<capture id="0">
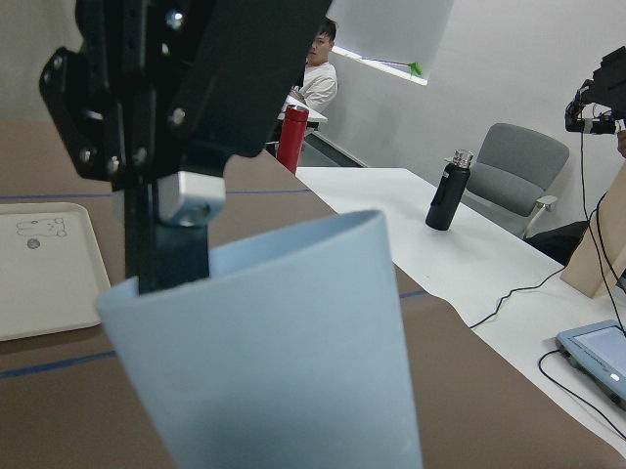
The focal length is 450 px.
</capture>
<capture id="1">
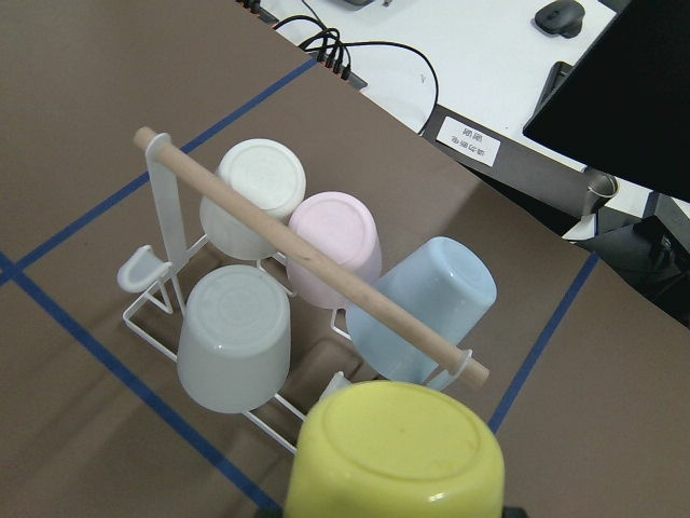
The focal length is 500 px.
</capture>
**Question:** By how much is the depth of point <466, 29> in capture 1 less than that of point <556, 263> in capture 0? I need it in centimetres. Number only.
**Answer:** 39.7

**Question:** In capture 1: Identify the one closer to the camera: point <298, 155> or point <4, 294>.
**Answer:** point <4, 294>

